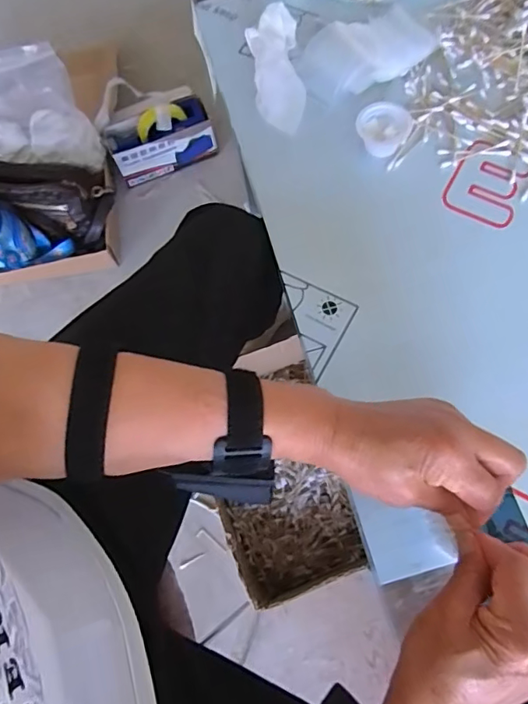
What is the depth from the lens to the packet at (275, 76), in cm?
56.0
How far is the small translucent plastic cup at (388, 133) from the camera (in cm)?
52.0
